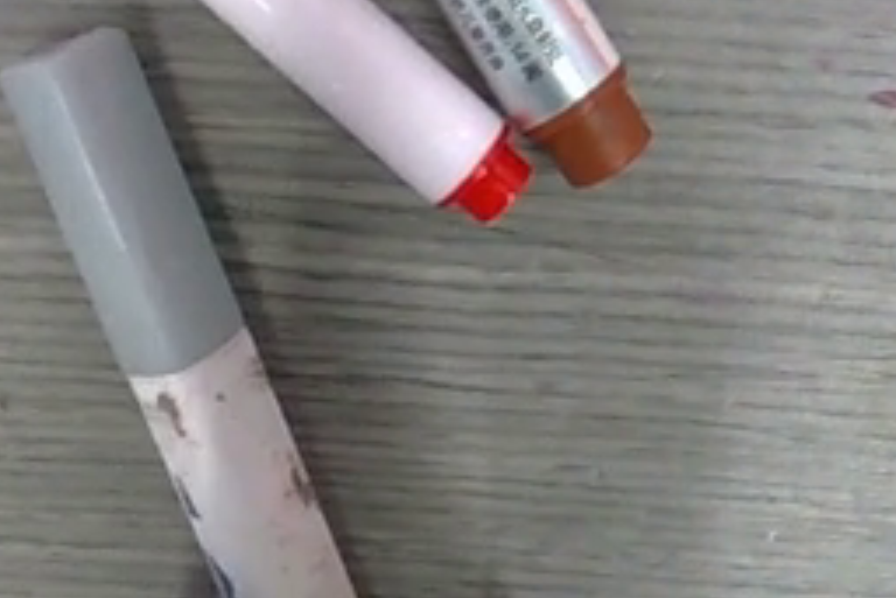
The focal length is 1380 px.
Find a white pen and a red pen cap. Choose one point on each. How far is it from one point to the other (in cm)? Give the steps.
White pen: pixel (138, 239), depth: about 12.5 cm
Red pen cap: pixel (495, 183), depth: about 12.4 cm
Difference in the image plane: about 3.3 cm
Depth difference = 12.5 - 12.4 = 0.1 cm
Straight-line distance = sqrt(difference in the image plane^2 + depth difference^2) = sqrt(3.3^2 + 0.1^2) = 3.3 cm
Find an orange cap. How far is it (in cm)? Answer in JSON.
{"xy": [596, 134], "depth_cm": 12.0}
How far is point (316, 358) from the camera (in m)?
0.138
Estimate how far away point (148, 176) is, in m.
0.125
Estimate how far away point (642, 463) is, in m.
0.142
